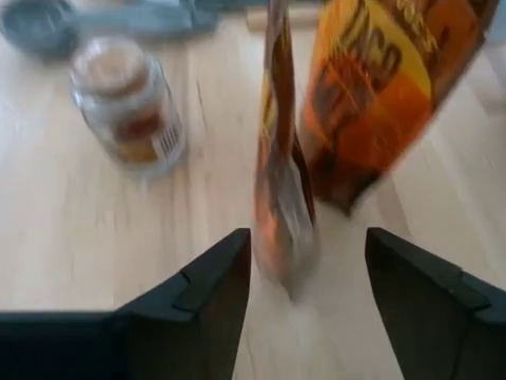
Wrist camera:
What forward advance puts the fingertips level with the small brown-capped jar in cm?
5.3 centimetres
Relative to the gripper, is the small brown-capped jar on the left? Reply YES or NO.
YES
